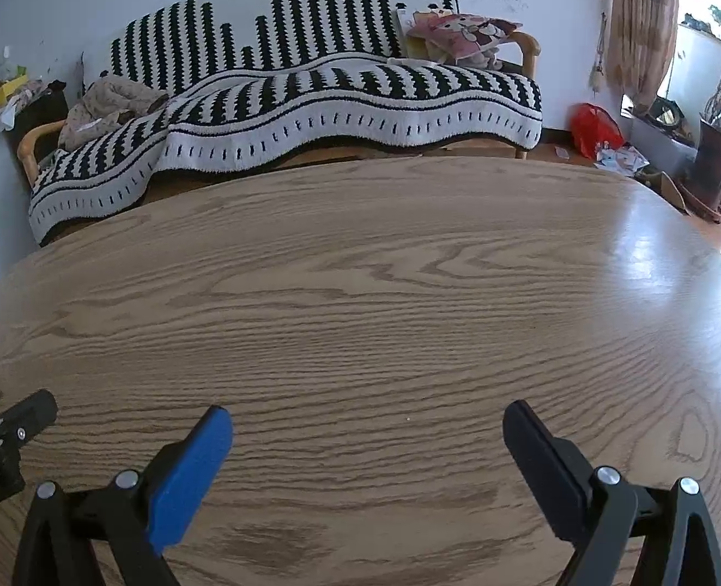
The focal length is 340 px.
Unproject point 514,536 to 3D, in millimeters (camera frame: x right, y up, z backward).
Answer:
(70, -109, -110)

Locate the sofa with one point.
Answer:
(312, 66)

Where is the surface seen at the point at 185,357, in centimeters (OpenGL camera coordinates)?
(-11.5, -4.0, -19.3)

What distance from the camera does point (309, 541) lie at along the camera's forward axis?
117mm

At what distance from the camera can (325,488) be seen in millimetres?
135

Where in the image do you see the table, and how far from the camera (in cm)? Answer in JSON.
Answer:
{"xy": [367, 295], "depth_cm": 22.3}

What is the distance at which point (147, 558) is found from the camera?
38mm

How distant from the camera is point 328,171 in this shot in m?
0.366

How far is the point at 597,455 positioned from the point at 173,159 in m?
0.908

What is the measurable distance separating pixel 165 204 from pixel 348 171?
23.0 centimetres

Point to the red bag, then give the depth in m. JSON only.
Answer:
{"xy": [594, 129], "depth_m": 1.510}

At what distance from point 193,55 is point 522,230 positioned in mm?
1334

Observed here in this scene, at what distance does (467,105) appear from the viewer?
0.780m

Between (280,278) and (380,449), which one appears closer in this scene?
(380,449)

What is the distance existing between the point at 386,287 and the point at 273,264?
90mm

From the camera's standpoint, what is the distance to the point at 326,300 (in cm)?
22.1

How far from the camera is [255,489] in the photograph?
0.443ft

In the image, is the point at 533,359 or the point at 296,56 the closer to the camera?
the point at 533,359

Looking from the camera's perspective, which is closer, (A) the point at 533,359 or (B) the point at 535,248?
(A) the point at 533,359

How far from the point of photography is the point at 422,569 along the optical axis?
10.5 cm
